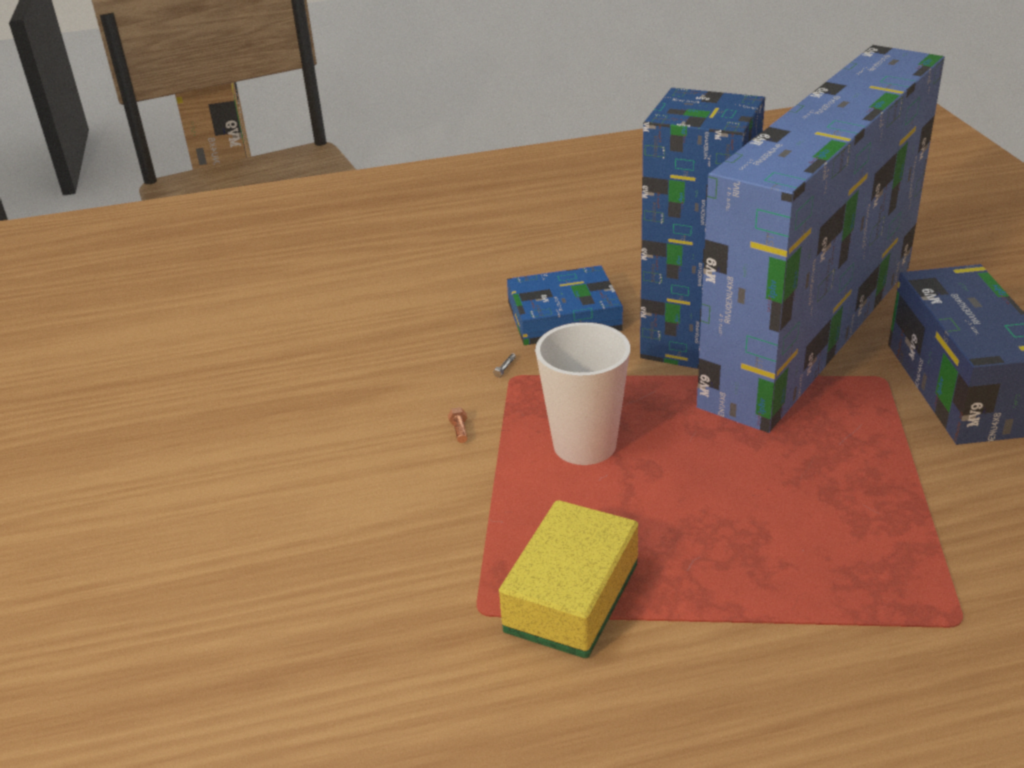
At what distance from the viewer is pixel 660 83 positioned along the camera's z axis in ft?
13.011

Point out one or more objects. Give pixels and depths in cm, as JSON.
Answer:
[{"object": "sponge", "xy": [569, 578], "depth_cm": 67.0}]

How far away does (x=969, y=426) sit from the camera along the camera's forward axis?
0.801m

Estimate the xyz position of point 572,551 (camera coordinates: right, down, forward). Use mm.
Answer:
(37, 102, 688)

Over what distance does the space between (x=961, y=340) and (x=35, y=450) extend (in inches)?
27.18

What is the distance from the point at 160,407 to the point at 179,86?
5.342 ft

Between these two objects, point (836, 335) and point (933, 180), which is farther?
point (933, 180)

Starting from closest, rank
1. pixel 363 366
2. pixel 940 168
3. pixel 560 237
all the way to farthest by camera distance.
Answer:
1. pixel 363 366
2. pixel 560 237
3. pixel 940 168

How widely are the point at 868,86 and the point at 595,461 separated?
35.3 centimetres

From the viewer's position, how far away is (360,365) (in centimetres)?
93.6

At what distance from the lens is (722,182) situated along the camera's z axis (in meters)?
0.745

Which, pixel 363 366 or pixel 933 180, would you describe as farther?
pixel 933 180

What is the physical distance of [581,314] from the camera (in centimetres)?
93.9

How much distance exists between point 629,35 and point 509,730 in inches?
161.16

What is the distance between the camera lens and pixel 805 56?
4103 millimetres

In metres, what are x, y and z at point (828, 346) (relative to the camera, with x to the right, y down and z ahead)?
(0.248, -0.029, 0.884)

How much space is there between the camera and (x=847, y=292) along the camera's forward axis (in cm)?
88.1

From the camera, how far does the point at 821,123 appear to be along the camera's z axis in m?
0.803
